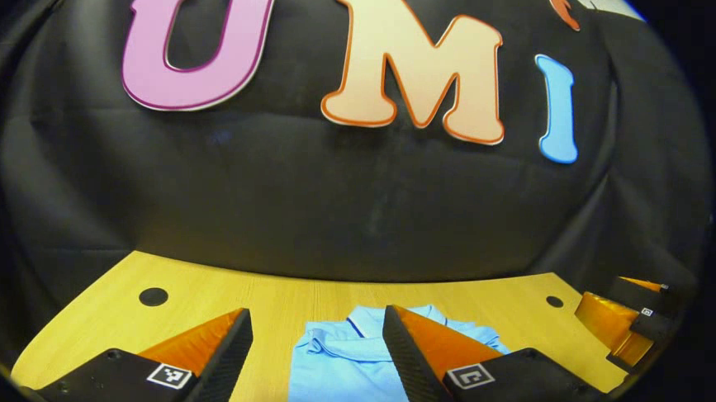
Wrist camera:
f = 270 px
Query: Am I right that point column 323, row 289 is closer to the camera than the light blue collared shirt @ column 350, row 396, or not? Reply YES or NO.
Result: NO
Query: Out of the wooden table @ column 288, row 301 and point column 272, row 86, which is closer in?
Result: point column 272, row 86
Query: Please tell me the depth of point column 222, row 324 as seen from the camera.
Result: 11 cm
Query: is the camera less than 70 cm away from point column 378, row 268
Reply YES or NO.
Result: YES
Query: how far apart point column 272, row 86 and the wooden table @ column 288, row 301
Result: 38 cm
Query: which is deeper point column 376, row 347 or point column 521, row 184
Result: point column 521, row 184
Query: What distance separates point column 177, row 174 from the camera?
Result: 35 cm
